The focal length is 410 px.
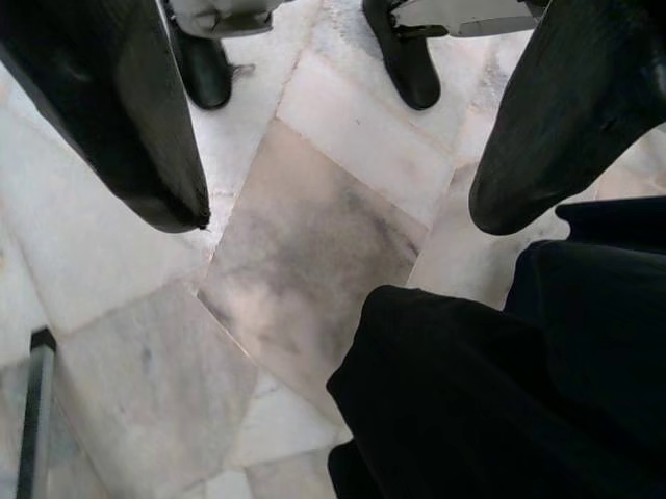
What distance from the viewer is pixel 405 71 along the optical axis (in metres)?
0.615

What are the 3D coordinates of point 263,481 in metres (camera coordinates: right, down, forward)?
(-0.115, 0.373, 0.683)

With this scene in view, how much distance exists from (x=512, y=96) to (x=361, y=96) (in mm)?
582

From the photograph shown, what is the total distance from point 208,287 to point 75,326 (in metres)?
0.189

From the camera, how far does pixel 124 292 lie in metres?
0.590

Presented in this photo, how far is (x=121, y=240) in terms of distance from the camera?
0.579m

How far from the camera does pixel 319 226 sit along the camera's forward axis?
641mm

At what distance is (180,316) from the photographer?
0.613 m

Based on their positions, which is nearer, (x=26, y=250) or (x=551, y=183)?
(x=551, y=183)

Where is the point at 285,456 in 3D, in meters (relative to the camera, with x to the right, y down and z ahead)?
(-0.079, 0.332, 0.685)

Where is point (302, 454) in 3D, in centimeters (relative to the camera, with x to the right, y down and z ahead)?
(-5.2, 33.2, 69.2)

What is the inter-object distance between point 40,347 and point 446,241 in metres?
0.617

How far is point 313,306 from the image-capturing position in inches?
25.88

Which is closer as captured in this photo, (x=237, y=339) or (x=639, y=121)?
(x=639, y=121)

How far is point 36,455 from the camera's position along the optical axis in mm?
450

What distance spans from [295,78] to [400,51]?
0.159 meters

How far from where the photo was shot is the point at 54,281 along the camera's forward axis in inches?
22.36

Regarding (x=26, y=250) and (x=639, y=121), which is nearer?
(x=639, y=121)

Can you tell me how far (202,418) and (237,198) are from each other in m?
0.345

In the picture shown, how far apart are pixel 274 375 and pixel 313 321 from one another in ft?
0.349

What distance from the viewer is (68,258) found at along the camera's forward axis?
568mm
